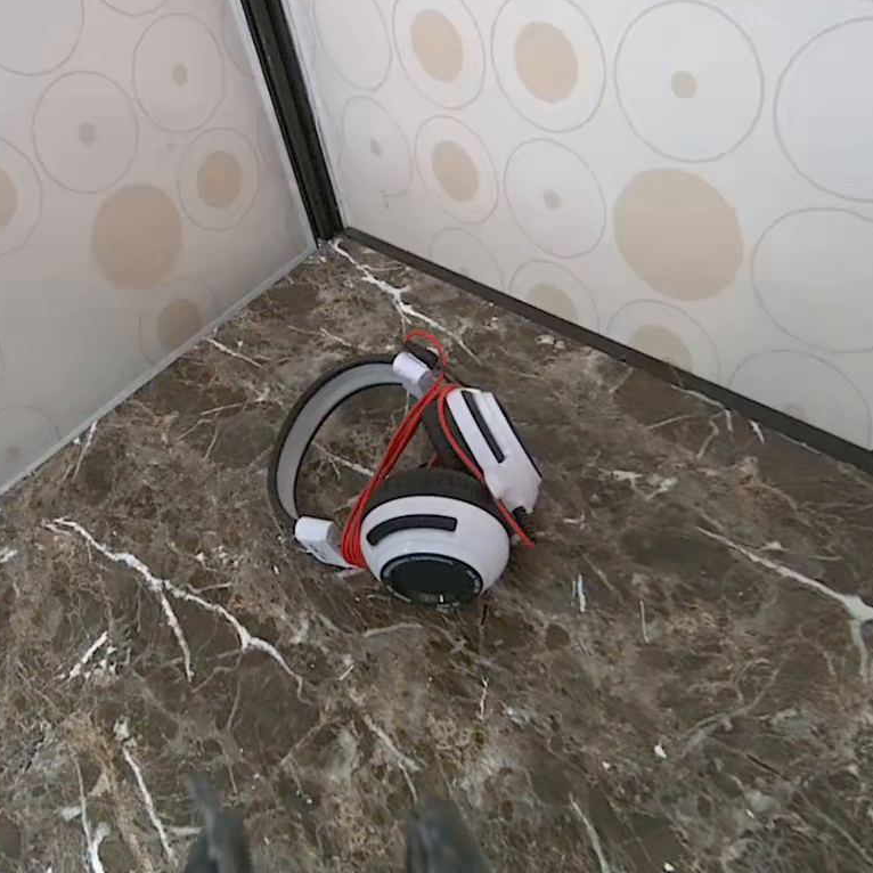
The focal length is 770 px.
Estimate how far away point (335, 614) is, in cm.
55.4
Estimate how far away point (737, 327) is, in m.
0.59
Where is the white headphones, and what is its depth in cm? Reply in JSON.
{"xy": [437, 523], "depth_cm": 47.2}
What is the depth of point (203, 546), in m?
0.63
